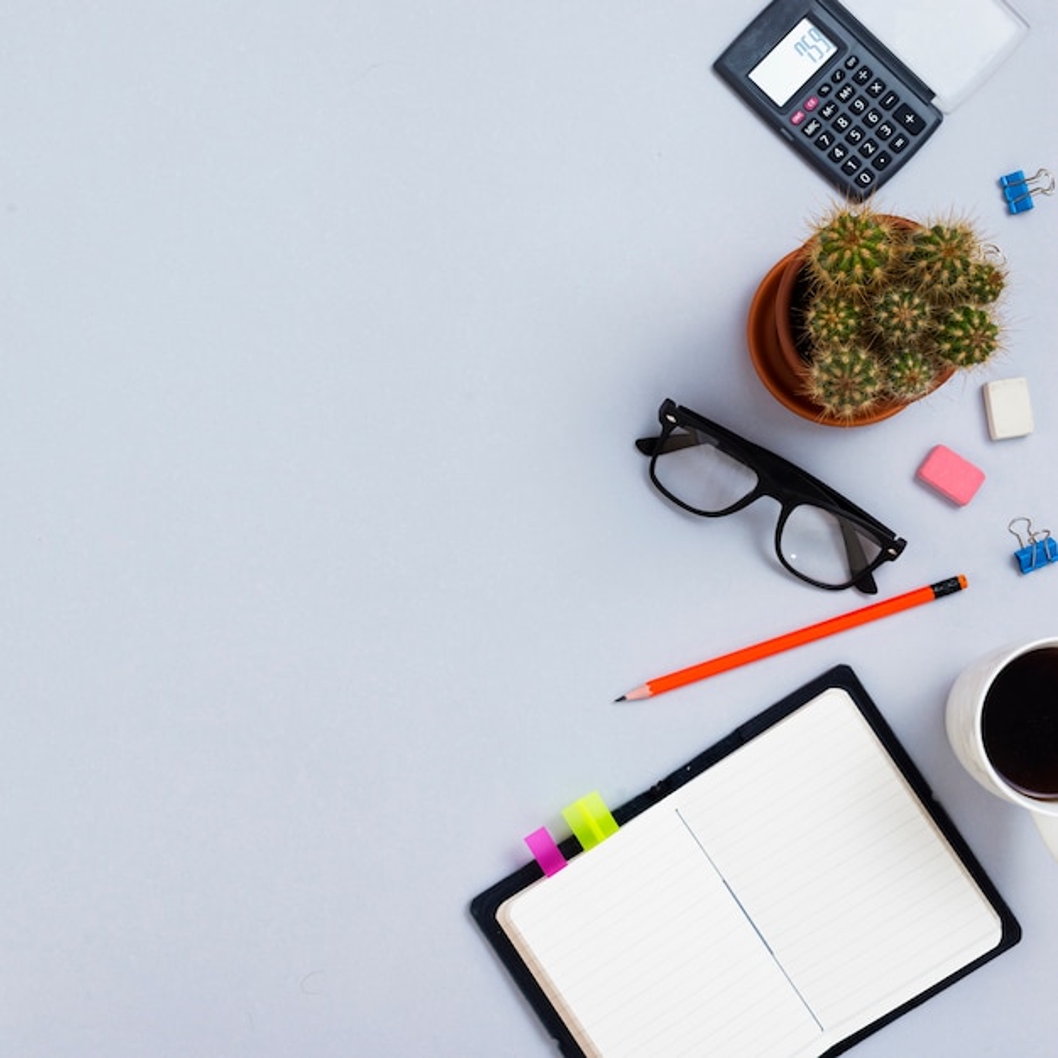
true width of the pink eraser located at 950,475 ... 2.1 centimeters
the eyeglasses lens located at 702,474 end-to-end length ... 4.9 centimeters
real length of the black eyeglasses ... 14.2 centimeters
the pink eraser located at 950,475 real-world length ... 3.1 centimeters
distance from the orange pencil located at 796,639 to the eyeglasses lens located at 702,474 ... 9.7 centimeters
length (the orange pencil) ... 18.7 centimeters
